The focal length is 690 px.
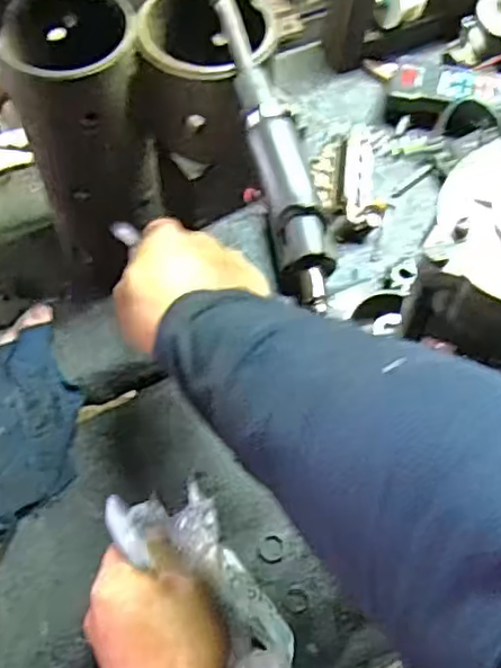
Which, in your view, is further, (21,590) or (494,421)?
(21,590)

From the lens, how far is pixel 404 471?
0.22m

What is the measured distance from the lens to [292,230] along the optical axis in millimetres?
375

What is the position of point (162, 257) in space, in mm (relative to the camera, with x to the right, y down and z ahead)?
(-56, -49, 450)

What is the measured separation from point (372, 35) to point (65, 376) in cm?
47.1

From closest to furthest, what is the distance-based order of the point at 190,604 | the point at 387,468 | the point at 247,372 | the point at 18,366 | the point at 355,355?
1. the point at 387,468
2. the point at 355,355
3. the point at 247,372
4. the point at 190,604
5. the point at 18,366

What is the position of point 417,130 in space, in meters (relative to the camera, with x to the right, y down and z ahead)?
(0.167, -0.203, 0.690)

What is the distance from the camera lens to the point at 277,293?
0.63 m

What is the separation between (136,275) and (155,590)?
193 mm

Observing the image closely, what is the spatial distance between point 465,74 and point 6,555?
0.61m

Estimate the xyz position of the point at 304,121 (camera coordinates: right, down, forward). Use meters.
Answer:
(0.055, -0.215, 0.705)

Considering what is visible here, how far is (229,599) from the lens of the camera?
17.48 inches

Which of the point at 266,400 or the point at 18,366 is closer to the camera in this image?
the point at 266,400

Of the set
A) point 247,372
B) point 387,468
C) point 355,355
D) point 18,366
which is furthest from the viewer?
point 18,366

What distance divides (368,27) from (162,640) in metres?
0.60

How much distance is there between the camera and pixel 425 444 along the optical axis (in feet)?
0.70

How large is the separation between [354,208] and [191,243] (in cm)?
22.5

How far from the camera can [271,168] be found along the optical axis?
39.0cm

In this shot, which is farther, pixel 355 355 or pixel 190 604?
pixel 190 604

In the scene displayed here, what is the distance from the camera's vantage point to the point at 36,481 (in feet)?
1.78

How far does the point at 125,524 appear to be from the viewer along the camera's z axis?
0.43m

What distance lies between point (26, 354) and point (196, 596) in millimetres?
266

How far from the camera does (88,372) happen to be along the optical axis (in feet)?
1.93
